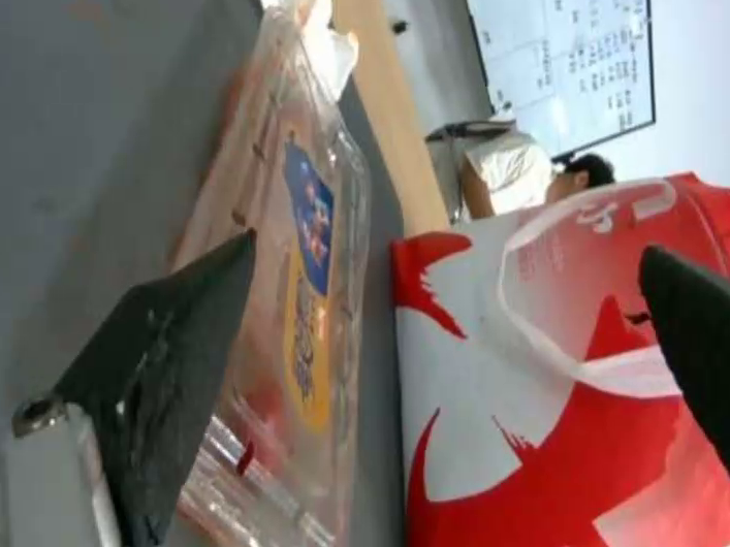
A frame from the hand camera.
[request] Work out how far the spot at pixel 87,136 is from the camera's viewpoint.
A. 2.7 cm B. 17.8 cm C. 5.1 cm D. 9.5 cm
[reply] B
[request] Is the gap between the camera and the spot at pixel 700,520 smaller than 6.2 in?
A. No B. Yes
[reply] A
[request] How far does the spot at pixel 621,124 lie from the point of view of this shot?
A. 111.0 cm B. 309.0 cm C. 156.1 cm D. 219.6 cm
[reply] B
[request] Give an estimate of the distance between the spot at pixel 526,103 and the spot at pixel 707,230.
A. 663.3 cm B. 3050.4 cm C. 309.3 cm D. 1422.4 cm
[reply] C
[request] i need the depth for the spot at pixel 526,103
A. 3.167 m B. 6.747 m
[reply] A
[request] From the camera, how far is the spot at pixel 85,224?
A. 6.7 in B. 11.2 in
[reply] A
